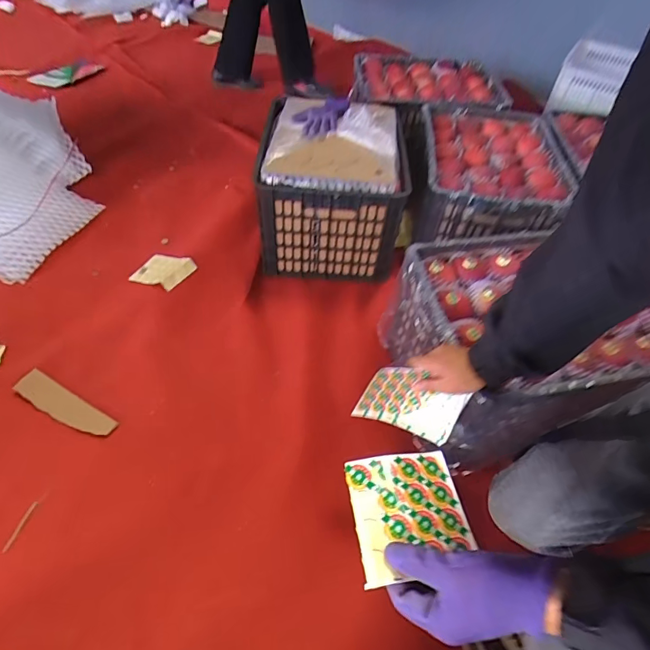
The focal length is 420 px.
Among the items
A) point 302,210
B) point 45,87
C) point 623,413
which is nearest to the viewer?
point 623,413

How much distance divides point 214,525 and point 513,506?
0.517 m

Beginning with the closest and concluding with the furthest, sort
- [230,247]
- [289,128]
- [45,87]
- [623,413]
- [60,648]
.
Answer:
1. [623,413]
2. [60,648]
3. [289,128]
4. [230,247]
5. [45,87]

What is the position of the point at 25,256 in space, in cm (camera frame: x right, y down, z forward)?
(-81.5, -18.7, 115.1)

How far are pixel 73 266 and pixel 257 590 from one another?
944 millimetres

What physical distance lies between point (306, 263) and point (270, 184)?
0.846 ft

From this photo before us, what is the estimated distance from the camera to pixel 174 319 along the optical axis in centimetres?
106.2

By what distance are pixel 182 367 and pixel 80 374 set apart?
0.717 feet

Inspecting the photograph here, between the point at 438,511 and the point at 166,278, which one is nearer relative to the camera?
the point at 438,511

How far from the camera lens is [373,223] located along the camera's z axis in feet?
3.566

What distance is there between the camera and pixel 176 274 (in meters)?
1.140

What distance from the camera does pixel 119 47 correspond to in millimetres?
2110

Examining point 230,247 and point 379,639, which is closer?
point 379,639

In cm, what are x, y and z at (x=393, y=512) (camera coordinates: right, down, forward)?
(6.8, 18.6, 41.9)

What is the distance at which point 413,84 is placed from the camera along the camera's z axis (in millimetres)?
1538

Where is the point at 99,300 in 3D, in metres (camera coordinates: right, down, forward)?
(-0.564, -0.060, 1.057)

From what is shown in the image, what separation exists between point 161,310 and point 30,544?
0.538 metres

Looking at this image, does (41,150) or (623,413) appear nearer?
(623,413)

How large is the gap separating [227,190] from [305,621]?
4.189ft

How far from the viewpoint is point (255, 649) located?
671mm

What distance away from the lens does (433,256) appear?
896 millimetres

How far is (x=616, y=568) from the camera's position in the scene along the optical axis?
329 mm

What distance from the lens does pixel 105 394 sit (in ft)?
3.043
